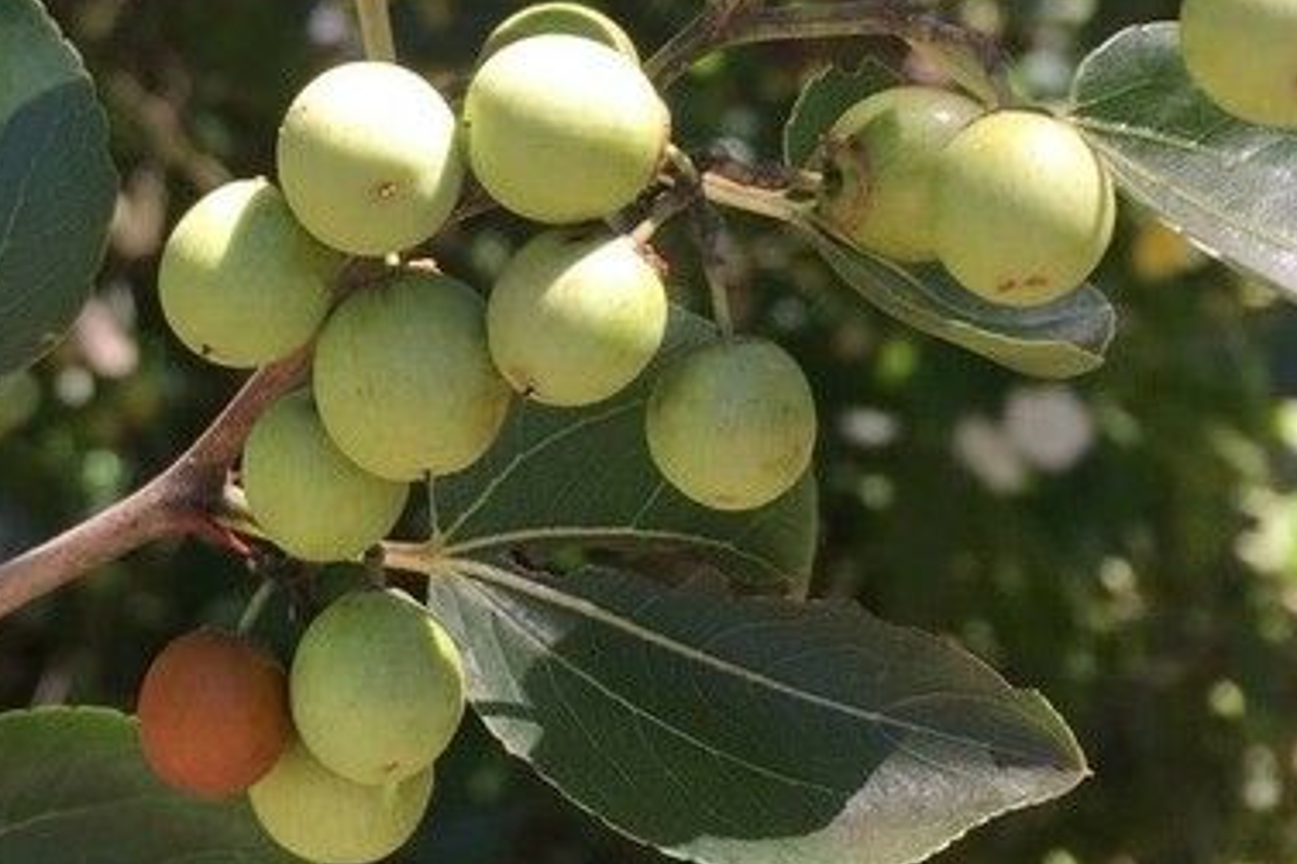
proximity winner the round berry seen at <562, 129> vs point <614, 438>: the round berry seen at <562, 129>
the orange ripening fruit seen at <215, 714> distance from viewpoint: 12.5 inches
point <875, 149> depth from viewpoint: 11.5 inches
distance from camera to the green fruit seen at <411, 376>: 11.4 inches
point <572, 235> depth estimate: 11.6 inches
point <751, 755> distance from lens: 12.6 inches
estimated 3D distance, the round berry seen at <562, 129> to the green fruit seen at <411, 376>: 0.8 inches
point <614, 438> → the orange ripening fruit seen at <215, 714> length: 1.6 inches
